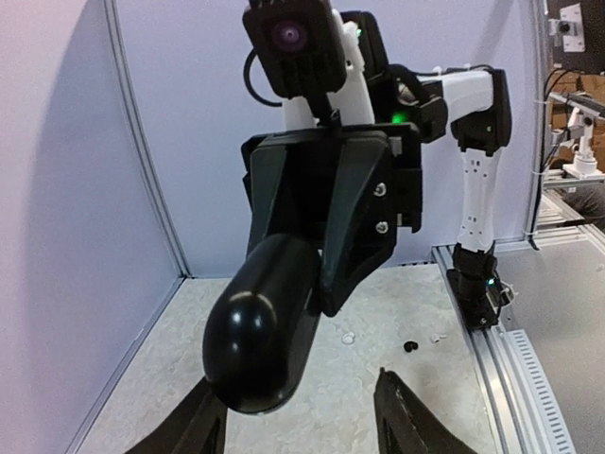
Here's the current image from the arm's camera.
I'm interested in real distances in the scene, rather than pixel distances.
The distance from the point at (354, 191) to the point at (279, 157) is 46mm.
Of the point at (433, 213) and the point at (279, 157), the more remote from the camera is the point at (433, 213).
The distance separating the point at (372, 295) and the point at (251, 275) is roughly 658mm.
